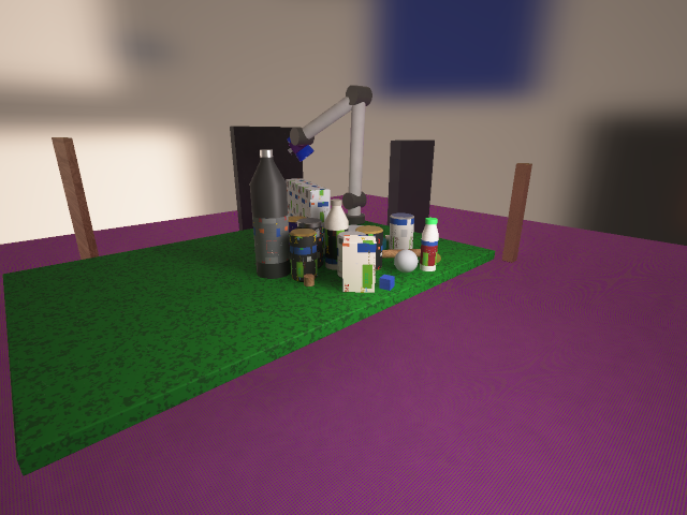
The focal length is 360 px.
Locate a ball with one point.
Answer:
(406, 261)

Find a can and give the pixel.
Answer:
(303, 253)

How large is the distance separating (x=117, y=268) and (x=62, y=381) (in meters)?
0.51

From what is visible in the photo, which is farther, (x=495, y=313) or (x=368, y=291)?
(x=495, y=313)

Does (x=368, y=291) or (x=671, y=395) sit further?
(x=671, y=395)

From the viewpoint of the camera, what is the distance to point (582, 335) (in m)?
2.15

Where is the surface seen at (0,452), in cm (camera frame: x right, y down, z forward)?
(-127.5, 72.4, 135.1)

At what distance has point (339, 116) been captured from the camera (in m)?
1.37

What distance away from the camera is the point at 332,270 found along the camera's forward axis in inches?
38.27

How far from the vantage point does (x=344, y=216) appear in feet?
3.12

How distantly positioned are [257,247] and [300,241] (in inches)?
4.79

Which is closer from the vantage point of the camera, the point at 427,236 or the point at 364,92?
the point at 427,236

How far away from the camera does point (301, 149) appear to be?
1.61 metres

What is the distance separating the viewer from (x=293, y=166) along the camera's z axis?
9.066 ft

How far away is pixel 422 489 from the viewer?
1.21 m

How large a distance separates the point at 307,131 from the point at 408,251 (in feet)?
2.43

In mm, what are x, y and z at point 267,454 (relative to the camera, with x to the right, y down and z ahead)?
(-280, 728, 1344)

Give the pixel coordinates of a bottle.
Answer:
[269,219]

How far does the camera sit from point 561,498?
1.18m

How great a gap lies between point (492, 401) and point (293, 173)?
2023 mm
